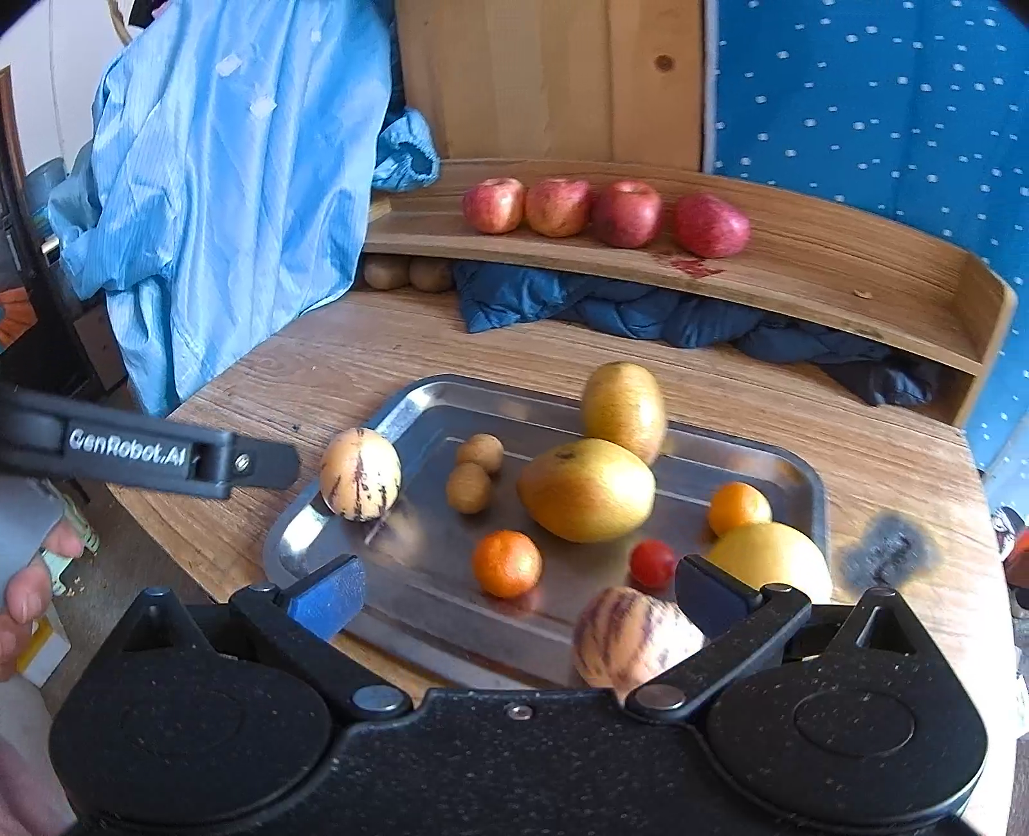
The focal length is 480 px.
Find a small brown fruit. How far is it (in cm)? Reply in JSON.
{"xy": [483, 448], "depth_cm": 28.9}
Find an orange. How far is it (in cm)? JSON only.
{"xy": [505, 561], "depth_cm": 22.6}
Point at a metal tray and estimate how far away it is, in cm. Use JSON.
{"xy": [426, 613], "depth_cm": 23.3}
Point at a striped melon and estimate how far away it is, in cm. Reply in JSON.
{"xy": [630, 636], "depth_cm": 16.7}
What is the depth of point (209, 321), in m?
0.41
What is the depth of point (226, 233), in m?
0.38
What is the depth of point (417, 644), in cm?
20.6
